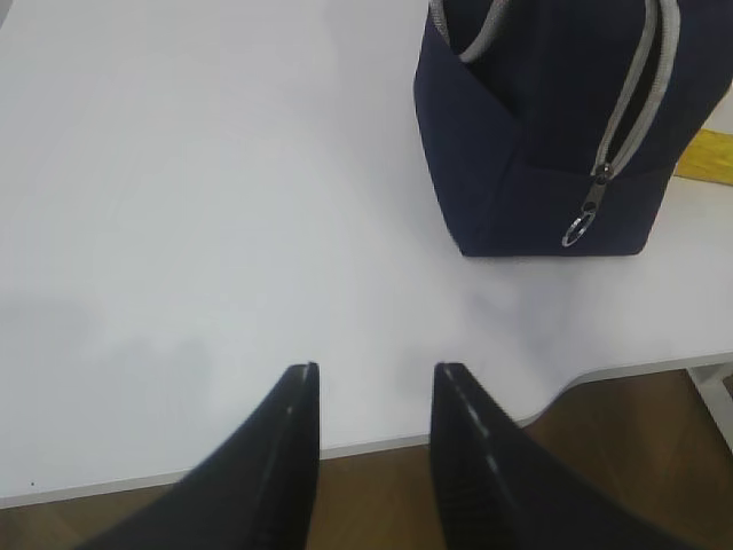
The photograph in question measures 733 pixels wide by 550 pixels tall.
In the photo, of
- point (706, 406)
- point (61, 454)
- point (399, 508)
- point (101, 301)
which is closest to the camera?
point (61, 454)

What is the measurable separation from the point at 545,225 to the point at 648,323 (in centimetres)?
10.9

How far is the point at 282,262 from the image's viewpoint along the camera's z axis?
416 millimetres

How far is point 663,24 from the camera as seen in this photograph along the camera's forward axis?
269 mm

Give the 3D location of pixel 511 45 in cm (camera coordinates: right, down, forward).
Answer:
(8.2, -12.0, 32.1)

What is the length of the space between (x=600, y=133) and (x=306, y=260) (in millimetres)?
215

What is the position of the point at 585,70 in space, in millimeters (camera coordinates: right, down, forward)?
(112, -95, 291)

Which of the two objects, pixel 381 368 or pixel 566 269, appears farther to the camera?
pixel 566 269

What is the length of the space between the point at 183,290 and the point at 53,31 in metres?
0.36

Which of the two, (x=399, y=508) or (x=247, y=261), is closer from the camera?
(x=247, y=261)

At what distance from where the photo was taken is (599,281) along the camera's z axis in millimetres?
420

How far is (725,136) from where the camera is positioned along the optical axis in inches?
18.47

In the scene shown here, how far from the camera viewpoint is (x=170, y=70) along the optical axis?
547 millimetres

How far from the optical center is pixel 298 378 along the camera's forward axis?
0.352ft

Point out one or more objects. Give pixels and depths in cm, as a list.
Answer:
- lunch bag (538, 127): 31.4 cm

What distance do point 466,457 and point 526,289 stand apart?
34.0 cm

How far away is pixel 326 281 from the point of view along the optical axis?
408 millimetres

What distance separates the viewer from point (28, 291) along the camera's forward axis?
0.39 m
